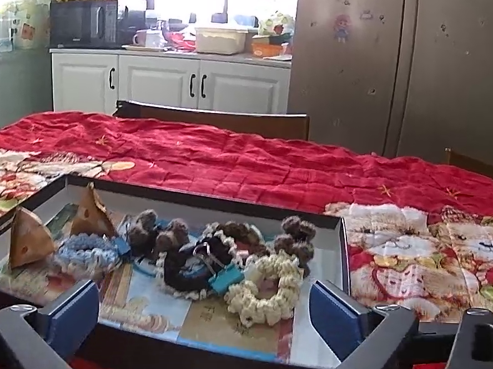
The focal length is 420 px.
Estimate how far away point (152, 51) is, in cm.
199.2
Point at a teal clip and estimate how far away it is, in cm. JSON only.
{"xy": [225, 277], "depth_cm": 33.2}
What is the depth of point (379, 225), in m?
0.467
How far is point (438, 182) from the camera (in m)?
0.602
